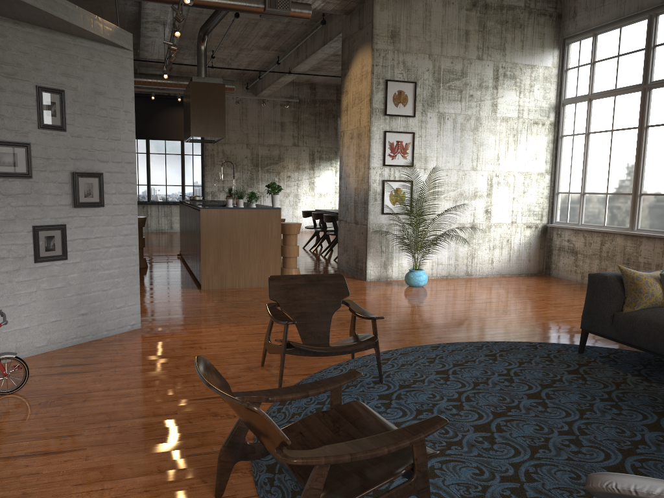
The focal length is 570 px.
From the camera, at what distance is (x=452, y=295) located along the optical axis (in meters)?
8.72

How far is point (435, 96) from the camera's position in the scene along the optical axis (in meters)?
9.85

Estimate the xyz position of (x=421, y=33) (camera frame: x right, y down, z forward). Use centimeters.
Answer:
(149, -392, 961)

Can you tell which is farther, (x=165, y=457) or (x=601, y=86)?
(x=601, y=86)

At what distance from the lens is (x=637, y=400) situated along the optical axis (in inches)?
174

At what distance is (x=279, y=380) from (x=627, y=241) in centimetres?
711

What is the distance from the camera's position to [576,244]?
33.6 feet

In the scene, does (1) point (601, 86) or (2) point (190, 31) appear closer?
(1) point (601, 86)

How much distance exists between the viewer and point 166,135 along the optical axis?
19.1 m

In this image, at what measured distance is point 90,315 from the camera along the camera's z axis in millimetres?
5799

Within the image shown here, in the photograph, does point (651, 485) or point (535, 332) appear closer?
point (651, 485)

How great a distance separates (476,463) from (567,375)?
6.71 feet

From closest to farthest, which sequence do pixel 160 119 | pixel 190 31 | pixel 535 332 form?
pixel 535 332, pixel 190 31, pixel 160 119

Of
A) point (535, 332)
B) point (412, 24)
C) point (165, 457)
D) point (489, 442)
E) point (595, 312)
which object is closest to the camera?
point (165, 457)

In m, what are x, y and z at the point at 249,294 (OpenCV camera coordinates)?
(-1.22, 0.40, 8.47)

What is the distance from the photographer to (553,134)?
35.2 ft

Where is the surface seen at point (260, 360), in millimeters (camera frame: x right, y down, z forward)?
(-653, 852, 5283)

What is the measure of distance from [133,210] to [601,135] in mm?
7755

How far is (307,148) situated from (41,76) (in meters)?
15.8

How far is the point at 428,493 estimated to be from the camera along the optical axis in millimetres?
2500

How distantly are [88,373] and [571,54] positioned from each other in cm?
966

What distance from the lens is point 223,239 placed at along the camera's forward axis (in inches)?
346

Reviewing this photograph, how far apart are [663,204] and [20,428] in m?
8.77
